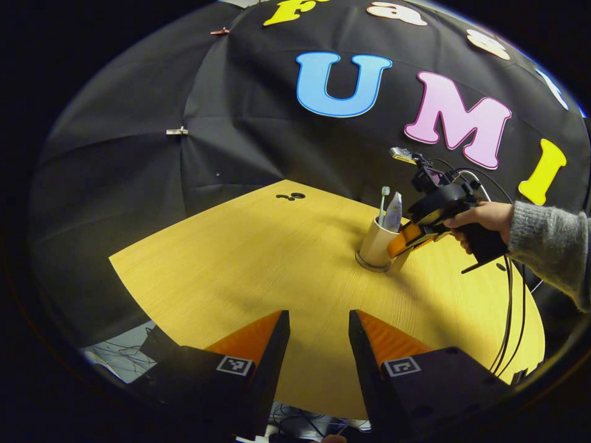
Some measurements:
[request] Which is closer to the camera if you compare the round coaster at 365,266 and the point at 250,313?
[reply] The point at 250,313.
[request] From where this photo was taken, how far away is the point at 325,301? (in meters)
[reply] 0.31 meters.
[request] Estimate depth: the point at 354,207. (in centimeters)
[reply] 69 centimeters.
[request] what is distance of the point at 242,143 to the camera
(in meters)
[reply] 0.74 meters.
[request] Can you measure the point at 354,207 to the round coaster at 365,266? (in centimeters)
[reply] 34 centimeters.
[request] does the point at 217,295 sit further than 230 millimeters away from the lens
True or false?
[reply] True.
